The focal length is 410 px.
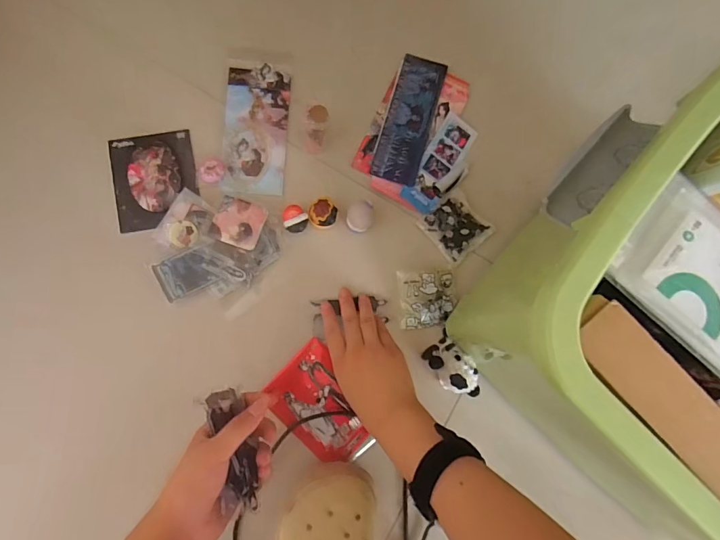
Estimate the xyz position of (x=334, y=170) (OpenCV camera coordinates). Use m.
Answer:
(-0.036, -0.127, 0.526)

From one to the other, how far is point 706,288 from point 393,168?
1.074ft

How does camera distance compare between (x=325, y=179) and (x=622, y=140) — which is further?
(x=325, y=179)

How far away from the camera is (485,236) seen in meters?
0.539

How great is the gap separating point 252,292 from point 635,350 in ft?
1.215

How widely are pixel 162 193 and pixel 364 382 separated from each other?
0.326 meters

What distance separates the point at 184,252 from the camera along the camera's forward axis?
466 mm

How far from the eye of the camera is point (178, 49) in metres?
0.557

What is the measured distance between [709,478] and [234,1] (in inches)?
29.69

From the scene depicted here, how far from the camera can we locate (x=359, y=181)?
0.524 metres

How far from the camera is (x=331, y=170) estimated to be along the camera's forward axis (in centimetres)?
52.5

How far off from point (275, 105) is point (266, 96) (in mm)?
16

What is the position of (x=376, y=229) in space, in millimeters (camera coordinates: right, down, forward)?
(17, -50, 514)

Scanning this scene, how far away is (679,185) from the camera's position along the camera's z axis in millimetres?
318

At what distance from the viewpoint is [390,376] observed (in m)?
0.415

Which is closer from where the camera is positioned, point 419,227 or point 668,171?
point 668,171

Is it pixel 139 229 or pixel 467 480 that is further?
pixel 139 229

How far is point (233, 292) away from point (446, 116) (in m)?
0.359

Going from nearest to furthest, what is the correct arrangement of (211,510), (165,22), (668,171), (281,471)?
(668,171) → (211,510) → (281,471) → (165,22)

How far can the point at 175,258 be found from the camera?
1.527 ft

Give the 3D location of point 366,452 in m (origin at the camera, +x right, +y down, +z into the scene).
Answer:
(0.005, 0.217, 0.494)

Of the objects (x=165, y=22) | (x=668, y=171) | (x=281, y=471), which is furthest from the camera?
(x=165, y=22)

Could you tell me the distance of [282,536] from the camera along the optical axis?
16.56 inches
